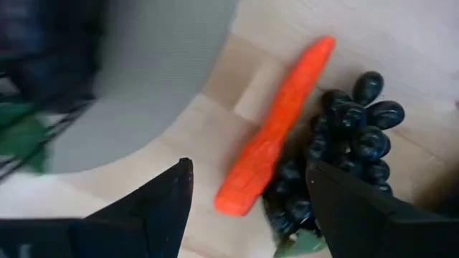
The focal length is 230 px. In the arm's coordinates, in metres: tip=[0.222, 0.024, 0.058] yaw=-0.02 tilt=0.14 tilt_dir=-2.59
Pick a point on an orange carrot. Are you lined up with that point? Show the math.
Orange carrot: at (249, 178)
Where the gripper would land: (255, 111)
Error right in the image ≈ -0.002 m
Error up in the image ≈ -0.043 m
Image right, in the arm's axes = (cos(yaw), sin(yaw)) = (cos(-0.02), sin(-0.02)) = (1.000, -0.020)
Image up, in the arm's axes = (-sin(yaw), cos(yaw)) = (0.020, 1.000)
Move = error right × image right + error up × image up = -0.002 × (1.000, -0.020) + (-0.043) × (0.020, 1.000) = (-0.003, -0.043) m
Target = tip + move = (0.222, 0.024) + (-0.003, -0.043) = (0.219, -0.019) m
Distance to move = √((-0.003)² + (-0.043)²) = 0.043 m
Lined up (within 0.02 m)? 0.043 ≥ 0.02, so no
